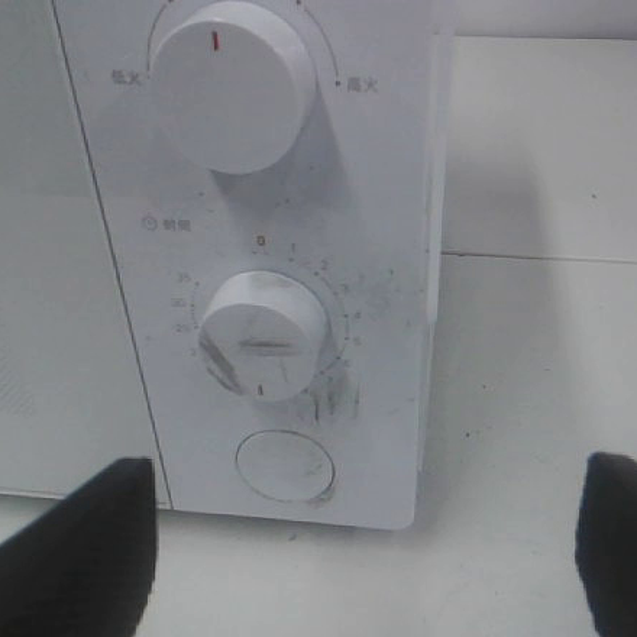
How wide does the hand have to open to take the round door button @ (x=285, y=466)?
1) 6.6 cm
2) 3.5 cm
2
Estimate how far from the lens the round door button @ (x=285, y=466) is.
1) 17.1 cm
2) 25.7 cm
2
